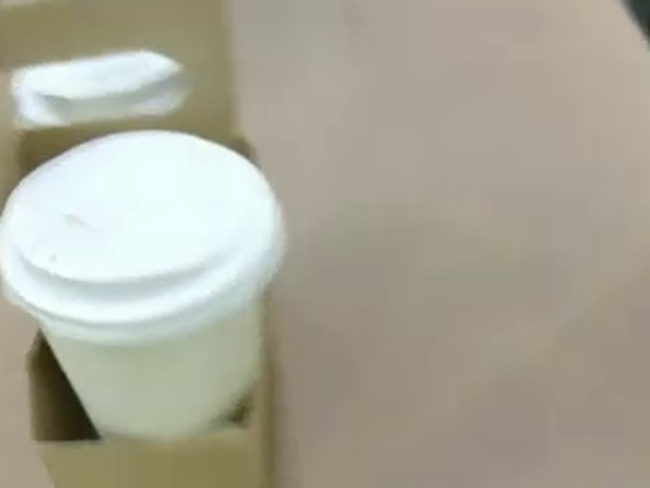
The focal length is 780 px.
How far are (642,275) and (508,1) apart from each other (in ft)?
1.15

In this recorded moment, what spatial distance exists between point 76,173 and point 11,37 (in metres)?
0.06

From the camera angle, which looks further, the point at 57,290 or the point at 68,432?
the point at 68,432

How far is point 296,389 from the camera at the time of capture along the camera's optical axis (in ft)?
1.30

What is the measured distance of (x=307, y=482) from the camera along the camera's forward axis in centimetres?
35.7

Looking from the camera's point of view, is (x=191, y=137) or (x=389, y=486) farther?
(x=389, y=486)

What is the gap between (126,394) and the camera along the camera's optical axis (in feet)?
0.82

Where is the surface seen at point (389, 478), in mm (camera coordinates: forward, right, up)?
(358, 31, -110)

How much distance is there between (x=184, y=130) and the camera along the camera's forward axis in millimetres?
284

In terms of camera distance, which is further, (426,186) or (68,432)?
(426,186)

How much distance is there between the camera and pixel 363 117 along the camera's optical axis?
561 mm

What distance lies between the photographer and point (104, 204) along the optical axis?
231 millimetres

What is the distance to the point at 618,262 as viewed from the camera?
0.46 m

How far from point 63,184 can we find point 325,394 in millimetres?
200

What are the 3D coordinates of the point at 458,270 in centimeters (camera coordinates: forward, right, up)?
(45.4, 7.8, -1.5)

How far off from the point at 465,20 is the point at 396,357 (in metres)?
0.38

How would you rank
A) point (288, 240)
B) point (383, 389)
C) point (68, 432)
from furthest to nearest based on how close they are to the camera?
point (288, 240) → point (383, 389) → point (68, 432)

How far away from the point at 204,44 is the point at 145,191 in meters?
0.07

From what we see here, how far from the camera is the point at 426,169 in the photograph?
1.705 feet

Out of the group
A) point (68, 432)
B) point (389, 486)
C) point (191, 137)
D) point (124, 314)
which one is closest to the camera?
point (124, 314)

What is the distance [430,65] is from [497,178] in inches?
5.65

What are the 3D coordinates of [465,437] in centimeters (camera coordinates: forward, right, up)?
(37.5, 7.0, -9.4)

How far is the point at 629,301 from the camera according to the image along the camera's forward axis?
1.436ft
